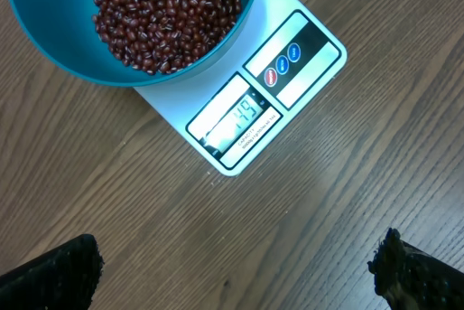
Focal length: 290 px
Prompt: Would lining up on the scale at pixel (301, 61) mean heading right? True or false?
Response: True.

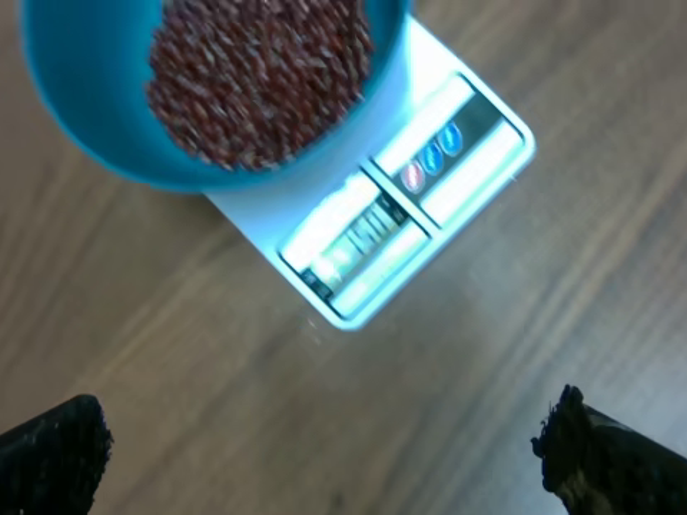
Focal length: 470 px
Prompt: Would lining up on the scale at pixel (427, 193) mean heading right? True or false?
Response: True.

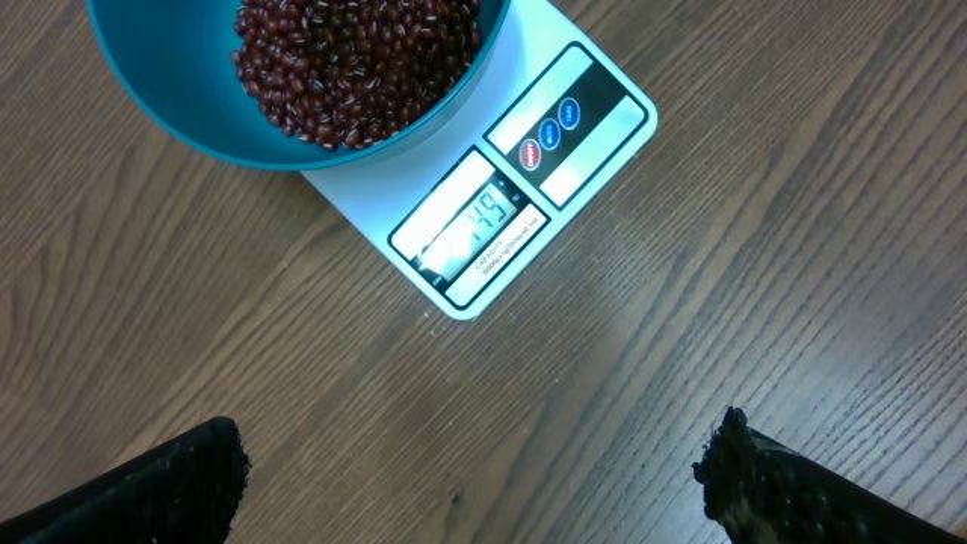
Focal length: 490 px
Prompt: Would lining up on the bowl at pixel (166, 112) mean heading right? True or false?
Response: False.

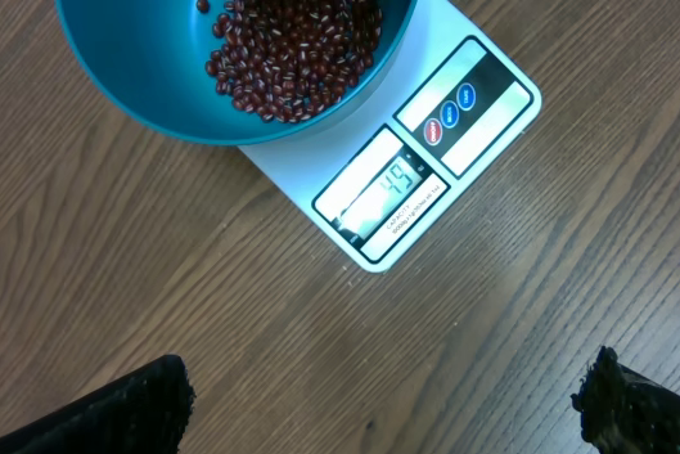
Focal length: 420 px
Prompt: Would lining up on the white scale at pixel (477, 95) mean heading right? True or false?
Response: True.

